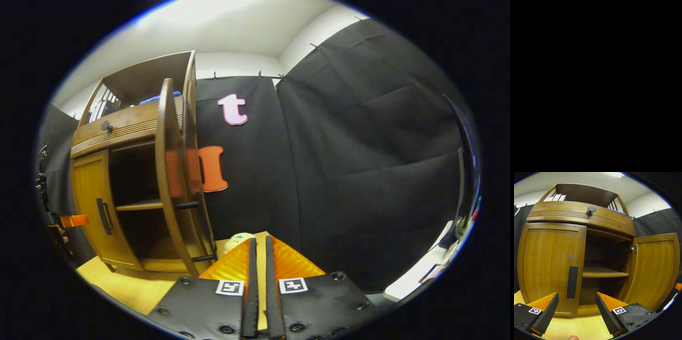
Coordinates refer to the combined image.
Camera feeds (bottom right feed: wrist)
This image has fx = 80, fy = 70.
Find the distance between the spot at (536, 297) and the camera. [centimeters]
About 19.0 centimeters
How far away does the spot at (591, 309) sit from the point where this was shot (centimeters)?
About 36.2 centimeters
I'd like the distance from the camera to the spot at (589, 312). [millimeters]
About 326 millimeters
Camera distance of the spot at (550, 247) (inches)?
About 8.9 inches
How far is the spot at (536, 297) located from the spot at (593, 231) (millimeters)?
About 428 millimeters
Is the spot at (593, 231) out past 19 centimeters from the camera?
Yes
